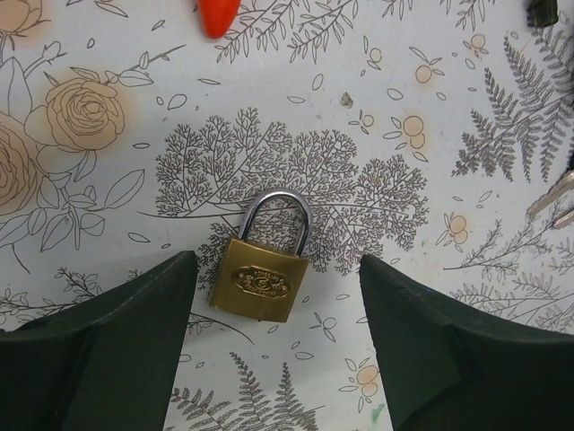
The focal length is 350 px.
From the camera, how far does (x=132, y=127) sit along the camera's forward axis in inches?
5.33

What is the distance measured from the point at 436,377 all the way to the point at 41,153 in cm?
14.6

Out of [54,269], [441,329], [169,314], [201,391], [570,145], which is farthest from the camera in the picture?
[570,145]

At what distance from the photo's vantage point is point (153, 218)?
0.474 ft

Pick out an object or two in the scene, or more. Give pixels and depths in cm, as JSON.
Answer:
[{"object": "brass padlock", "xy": [262, 285], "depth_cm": 15.4}]

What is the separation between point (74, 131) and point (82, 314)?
8.0 centimetres

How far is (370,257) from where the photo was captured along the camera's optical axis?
0.141 meters

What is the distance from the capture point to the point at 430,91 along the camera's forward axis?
0.167 m

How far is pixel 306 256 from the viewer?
16.6 centimetres

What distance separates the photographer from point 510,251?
0.661ft

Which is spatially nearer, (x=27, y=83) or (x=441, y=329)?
(x=441, y=329)

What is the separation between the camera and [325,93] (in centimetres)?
15.3

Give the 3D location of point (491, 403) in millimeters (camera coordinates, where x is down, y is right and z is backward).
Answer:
(32, 37, -60)

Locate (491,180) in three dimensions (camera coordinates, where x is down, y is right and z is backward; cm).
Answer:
(-2.0, 11.3, -18.7)

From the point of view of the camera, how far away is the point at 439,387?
0.076m

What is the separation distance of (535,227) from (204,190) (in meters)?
0.190

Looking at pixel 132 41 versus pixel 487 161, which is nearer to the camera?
pixel 132 41

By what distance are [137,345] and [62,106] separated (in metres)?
0.093
